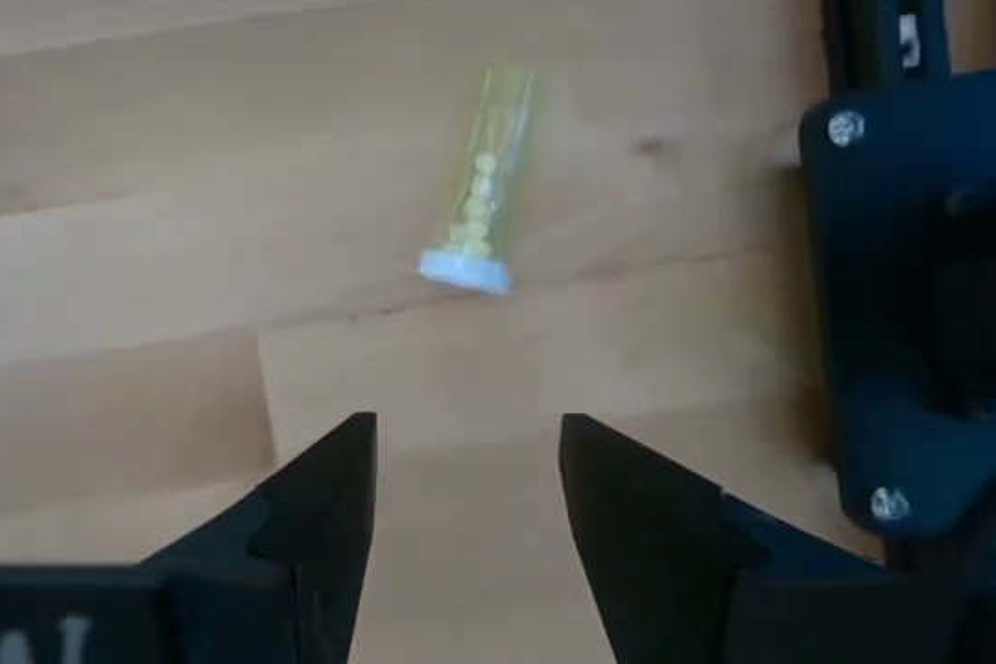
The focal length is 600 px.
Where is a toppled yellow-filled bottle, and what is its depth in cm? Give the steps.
Location: (463, 260)
Endpoints: (463, 286), (492, 68)
Apparent size = sqrt((492 - 463)**2 + (286 - 68)**2) = 220 px
Real size ~ 6.7 cm
Distance from the camera = focal length * real size / apparent size = 600 * 6.7 / 220 = 18.3 cm
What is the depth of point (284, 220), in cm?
18.5
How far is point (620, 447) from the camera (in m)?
0.088
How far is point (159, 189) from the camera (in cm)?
18.5
